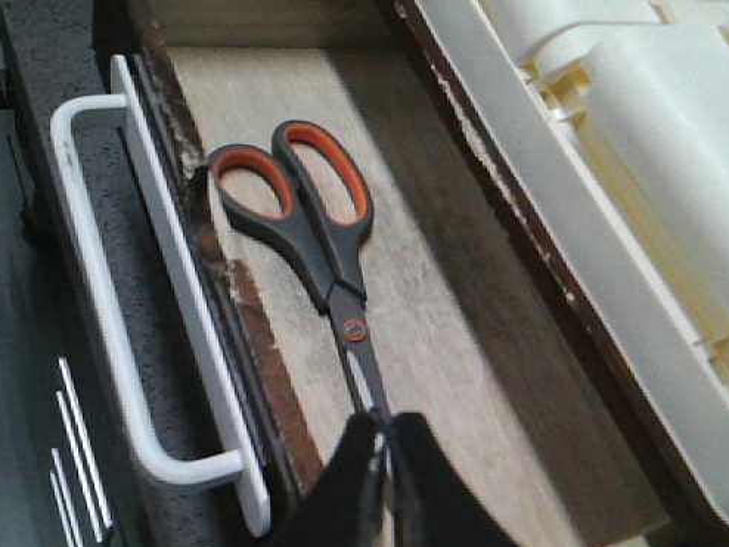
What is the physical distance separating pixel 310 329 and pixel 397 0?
0.152 metres

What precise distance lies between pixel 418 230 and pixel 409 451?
0.274 metres

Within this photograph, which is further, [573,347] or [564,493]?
[564,493]

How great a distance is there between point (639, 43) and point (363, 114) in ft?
0.589

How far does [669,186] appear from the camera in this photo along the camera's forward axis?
0.771 ft

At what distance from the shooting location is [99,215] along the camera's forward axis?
450 millimetres

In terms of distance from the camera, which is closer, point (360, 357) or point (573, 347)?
point (573, 347)

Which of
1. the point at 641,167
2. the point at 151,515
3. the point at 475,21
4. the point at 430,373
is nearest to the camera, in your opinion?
the point at 641,167

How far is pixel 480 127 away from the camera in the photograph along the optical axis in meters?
0.296

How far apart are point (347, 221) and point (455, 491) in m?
0.272

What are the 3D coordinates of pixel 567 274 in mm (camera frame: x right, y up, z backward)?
(76, -1, -267)

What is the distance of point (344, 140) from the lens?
38.4 centimetres

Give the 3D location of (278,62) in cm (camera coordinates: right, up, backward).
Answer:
(-4.7, 11.5, -39.7)

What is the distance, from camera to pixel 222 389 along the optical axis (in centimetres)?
24.0

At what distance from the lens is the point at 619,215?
25.3cm

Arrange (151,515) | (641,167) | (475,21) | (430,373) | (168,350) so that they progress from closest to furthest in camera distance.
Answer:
(641,167) → (475,21) → (430,373) → (151,515) → (168,350)

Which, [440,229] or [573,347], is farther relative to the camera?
[440,229]

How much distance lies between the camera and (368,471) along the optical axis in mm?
94

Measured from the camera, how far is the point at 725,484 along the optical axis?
228mm

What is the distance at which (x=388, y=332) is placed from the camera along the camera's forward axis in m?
0.327

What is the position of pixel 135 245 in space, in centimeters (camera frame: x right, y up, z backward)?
(-13.9, 1.7, -44.7)

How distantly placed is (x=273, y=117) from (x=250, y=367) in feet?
0.595

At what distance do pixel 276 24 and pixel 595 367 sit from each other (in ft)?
0.813
